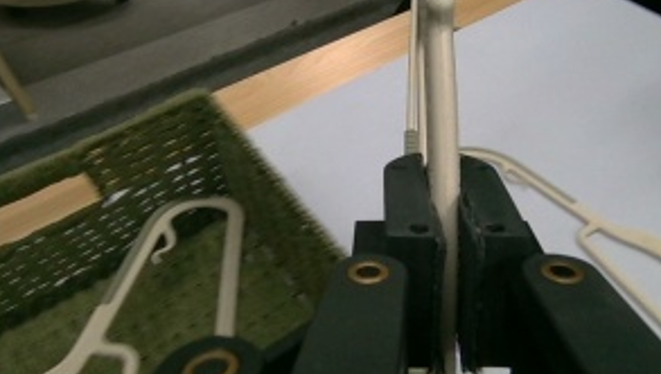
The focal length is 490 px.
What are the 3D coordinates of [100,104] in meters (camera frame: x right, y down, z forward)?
(-0.649, -0.236, 1.459)

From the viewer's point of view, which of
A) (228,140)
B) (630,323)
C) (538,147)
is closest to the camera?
(630,323)

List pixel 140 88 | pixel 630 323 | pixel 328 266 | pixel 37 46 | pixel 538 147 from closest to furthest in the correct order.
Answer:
pixel 630 323 < pixel 328 266 < pixel 538 147 < pixel 140 88 < pixel 37 46

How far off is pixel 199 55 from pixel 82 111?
383 mm

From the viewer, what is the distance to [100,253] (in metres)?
0.38

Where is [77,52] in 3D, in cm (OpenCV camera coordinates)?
(-79.4, -42.8, 162.3)

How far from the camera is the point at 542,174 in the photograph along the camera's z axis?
44.5 cm

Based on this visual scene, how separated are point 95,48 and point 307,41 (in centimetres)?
67.4

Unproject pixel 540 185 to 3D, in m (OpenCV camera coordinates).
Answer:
(0.194, -0.001, 0.434)

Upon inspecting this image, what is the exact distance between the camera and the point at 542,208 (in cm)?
42.0

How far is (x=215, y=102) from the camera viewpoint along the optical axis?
0.34 meters

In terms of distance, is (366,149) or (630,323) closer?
(630,323)

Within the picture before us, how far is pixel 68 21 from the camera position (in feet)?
5.70

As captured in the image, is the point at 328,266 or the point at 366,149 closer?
the point at 328,266

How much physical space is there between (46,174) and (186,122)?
8.9cm

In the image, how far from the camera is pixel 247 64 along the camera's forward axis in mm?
1576

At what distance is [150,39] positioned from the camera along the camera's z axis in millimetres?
1661

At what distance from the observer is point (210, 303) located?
0.37m

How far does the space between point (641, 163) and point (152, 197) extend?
444 mm

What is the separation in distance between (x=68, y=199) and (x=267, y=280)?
203 mm

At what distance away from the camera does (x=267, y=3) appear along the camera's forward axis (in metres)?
1.80

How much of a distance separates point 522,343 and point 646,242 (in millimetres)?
397

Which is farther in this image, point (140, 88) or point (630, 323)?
point (140, 88)
